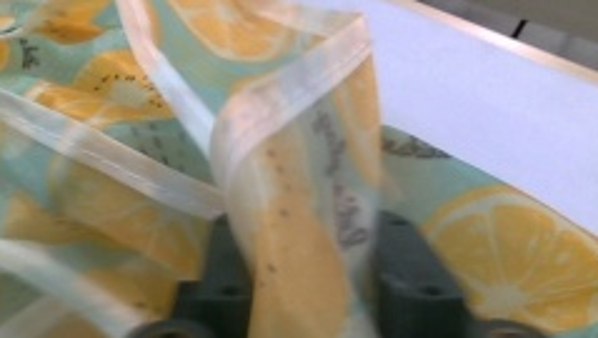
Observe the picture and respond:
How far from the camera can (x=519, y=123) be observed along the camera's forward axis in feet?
1.076

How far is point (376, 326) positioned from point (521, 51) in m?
0.359

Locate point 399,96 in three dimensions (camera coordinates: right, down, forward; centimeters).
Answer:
(6.1, -4.4, 34.8)

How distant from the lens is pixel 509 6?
1471 millimetres

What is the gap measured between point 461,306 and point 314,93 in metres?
0.055

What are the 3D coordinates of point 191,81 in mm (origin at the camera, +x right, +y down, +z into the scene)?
(-30, -24, 149)

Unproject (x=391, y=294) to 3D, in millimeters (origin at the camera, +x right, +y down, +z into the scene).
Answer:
(14, 19, 81)

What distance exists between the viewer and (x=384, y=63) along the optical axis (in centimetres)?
38.0

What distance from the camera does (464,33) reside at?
0.418 metres

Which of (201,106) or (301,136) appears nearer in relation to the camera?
(301,136)

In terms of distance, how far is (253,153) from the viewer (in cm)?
9.6

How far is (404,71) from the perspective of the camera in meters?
0.372

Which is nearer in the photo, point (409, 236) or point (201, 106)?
point (409, 236)

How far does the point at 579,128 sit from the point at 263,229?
0.289 meters

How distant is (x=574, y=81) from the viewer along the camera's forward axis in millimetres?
367

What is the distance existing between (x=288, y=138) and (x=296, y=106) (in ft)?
0.033

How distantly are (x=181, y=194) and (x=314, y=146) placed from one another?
0.142ft

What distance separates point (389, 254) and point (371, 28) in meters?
0.352

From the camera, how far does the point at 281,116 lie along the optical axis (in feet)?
0.343

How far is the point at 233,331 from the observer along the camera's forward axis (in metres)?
0.078
